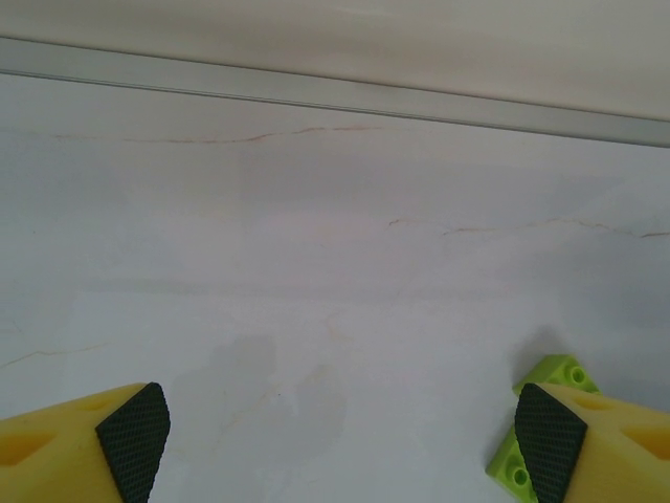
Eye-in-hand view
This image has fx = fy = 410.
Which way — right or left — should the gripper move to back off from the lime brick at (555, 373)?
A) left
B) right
A
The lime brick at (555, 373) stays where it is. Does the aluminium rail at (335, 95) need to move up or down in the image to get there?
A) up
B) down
B
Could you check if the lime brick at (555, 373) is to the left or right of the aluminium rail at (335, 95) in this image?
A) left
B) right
B
